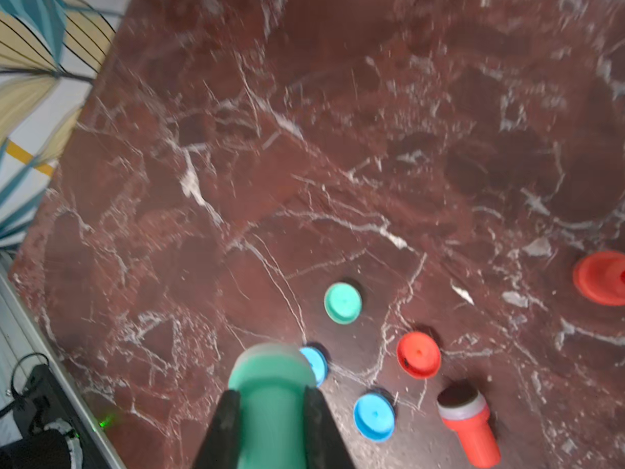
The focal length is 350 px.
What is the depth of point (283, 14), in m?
0.322
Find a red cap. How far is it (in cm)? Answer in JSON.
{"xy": [418, 354], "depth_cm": 22.8}
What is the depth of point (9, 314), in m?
0.461
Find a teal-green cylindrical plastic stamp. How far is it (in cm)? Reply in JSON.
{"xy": [272, 373], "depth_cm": 9.3}
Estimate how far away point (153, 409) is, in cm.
32.6
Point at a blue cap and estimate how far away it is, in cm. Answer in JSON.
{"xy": [374, 416], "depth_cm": 23.5}
